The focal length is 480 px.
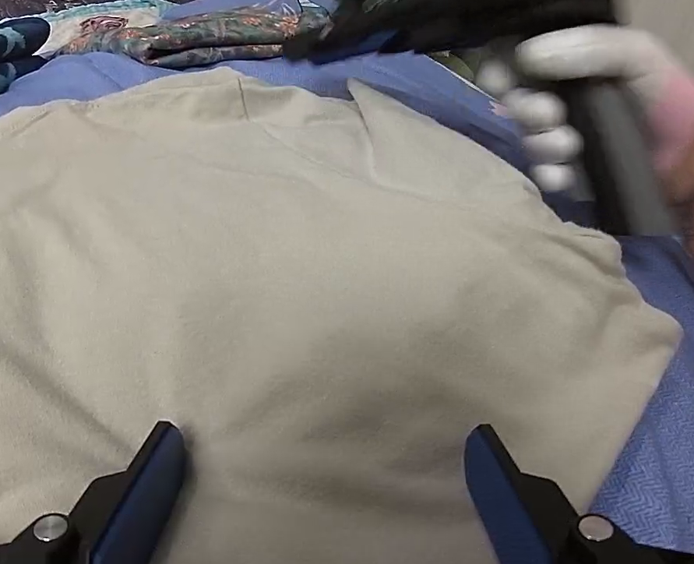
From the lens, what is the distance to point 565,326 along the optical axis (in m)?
0.145

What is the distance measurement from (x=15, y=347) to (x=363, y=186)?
135 millimetres

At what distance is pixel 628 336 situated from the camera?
15.1 centimetres

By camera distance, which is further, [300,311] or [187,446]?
[300,311]

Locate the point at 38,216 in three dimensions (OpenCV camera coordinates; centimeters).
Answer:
(-10.9, -2.5, 14.4)

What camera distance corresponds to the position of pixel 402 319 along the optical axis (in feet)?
0.450

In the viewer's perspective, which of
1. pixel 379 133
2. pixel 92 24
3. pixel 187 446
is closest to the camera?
pixel 187 446

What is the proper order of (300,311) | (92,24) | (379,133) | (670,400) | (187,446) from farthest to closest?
(92,24) > (379,133) > (670,400) > (300,311) > (187,446)

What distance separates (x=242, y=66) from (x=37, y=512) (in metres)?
0.330

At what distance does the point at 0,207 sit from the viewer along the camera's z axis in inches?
5.58

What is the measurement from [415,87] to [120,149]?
29.5cm

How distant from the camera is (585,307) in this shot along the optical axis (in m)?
0.149

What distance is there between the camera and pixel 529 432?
123mm

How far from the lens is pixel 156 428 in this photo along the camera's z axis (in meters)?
0.097

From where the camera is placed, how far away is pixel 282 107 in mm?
245

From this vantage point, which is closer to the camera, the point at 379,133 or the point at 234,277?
the point at 234,277

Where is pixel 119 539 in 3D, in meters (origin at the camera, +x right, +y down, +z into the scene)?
(-0.040, 0.045, 0.068)

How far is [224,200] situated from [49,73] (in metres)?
0.254

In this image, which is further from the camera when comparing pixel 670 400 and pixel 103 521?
pixel 670 400

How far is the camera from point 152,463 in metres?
0.087

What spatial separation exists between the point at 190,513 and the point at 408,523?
49mm

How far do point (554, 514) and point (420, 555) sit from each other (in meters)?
0.034

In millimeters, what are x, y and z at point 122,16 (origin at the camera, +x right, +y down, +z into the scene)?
(-398, -489, 706)
